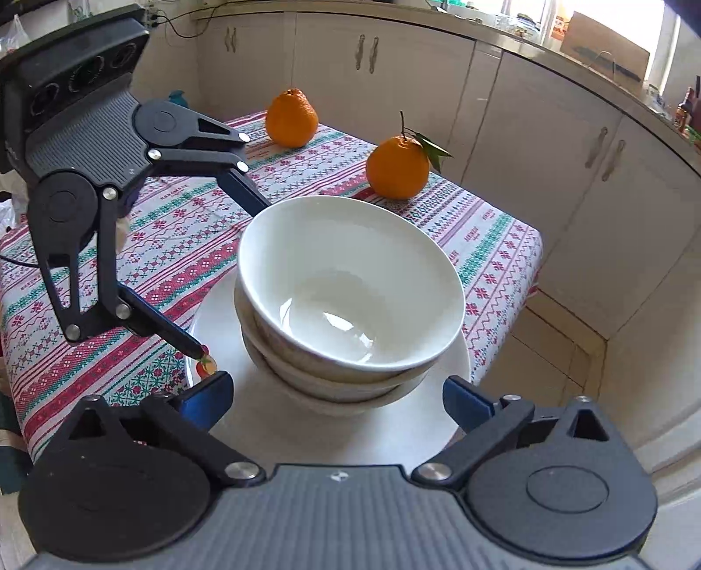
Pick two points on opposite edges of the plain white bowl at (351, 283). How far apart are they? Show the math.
Actual size ≈ 10.0 cm
Opposite edges: (242, 236), (460, 329)
Size in the image = √((460 - 242)² + (329 - 236)²) = 237 px
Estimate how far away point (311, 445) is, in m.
0.181
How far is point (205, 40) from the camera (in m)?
1.275
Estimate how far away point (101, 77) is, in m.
0.109
